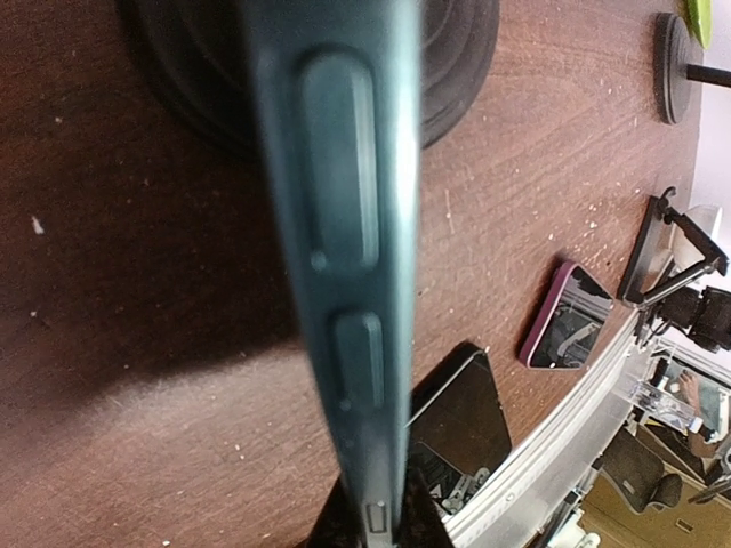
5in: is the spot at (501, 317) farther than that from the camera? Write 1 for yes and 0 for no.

1

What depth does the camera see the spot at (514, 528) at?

0.46m.

